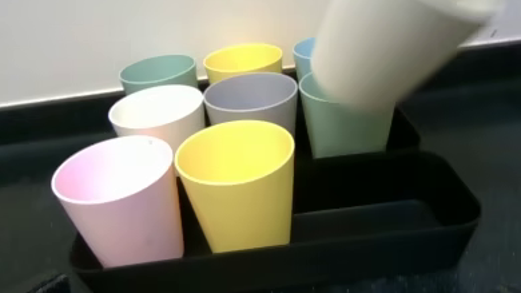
Operator: For the pink cup at (87, 186), the stationary target, which direction must the black tray at (388, 210) be moved horizontally in the image?
1) right
2) left
Robot: 2
Operator: camera frame: the location of the mint-green cup at (349, 131) relative to the black tray at (388, 210), as left/right, up/down, forward/back distances?
1) right by 0.030 m, down by 0.060 m and back by 0.003 m
2) left by 0.030 m, up by 0.060 m and back by 0.003 m
3) left by 0.030 m, down by 0.060 m and back by 0.003 m
4) right by 0.030 m, up by 0.060 m and back by 0.003 m
Robot: 2
Operator: Consider the mint-green cup at (349, 131). Is the yellow cup at (235, 157) to its right or its left in the image?
1) right
2) left
Robot: 2
Operator: Based on the image, is the pink cup at (87, 186) less than 0.2 m across?
1) Yes
2) No
Robot: 1
Operator: Considering only the image's vertical axis, to reach the yellow cup at (235, 157), which way does the black tray at (388, 210) need to move?
1) up
2) down
Robot: 1
Operator: Is the yellow cup at (235, 157) over 0.1 m across?
1) No
2) Yes
Robot: 1
